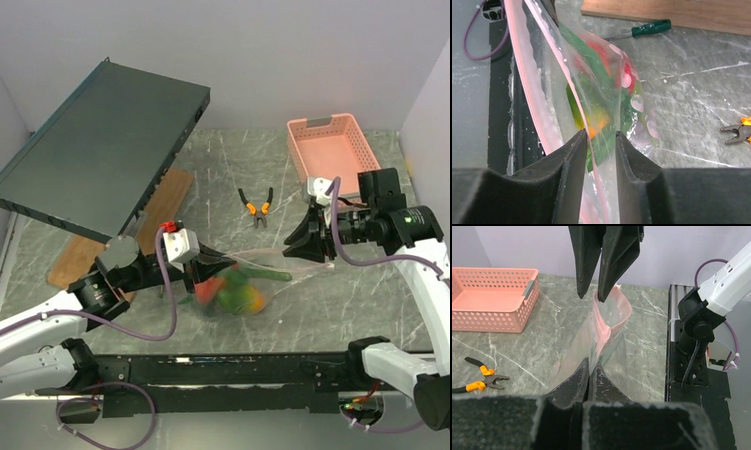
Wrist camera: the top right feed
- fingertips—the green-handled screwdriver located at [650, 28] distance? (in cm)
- approx. 37.0 cm
